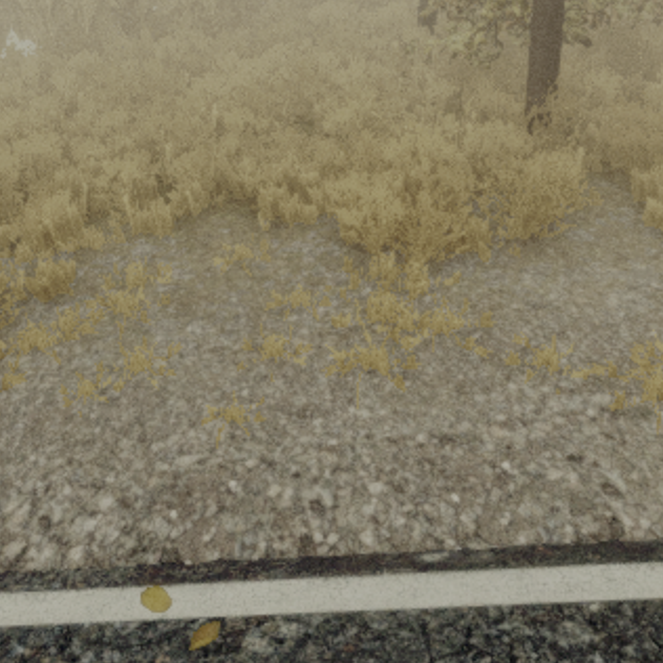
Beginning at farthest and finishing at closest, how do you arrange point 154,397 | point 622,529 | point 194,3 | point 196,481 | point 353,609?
point 194,3 → point 154,397 → point 196,481 → point 622,529 → point 353,609

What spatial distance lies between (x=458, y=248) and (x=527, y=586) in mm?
2531

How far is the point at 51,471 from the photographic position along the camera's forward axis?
4.05 meters

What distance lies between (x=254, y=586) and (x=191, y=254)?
10.2 feet

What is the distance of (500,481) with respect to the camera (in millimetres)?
3943

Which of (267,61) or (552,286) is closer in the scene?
(552,286)

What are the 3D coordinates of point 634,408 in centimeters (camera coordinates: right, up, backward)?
(171, -39, -434)

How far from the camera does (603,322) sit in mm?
4904

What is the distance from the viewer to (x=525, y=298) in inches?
201

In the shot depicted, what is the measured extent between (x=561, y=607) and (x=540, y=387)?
4.83ft

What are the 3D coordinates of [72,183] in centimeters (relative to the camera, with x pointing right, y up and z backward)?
(-275, 156, -665)

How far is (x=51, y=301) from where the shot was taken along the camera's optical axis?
5.30 metres

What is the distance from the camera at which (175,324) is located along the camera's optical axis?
5030 mm

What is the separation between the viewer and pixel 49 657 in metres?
3.10

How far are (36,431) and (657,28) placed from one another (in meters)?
8.42

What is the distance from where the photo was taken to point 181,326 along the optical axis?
501cm

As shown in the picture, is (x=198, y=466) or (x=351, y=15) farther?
(x=351, y=15)

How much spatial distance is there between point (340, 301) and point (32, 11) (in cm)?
919

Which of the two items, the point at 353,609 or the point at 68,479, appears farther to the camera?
the point at 68,479

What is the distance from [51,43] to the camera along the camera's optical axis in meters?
9.81

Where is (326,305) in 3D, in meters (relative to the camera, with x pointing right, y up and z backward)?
(-0.06, 0.22, -5.12)

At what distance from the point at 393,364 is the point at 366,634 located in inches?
72.1

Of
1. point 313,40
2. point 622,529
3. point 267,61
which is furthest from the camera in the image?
point 313,40
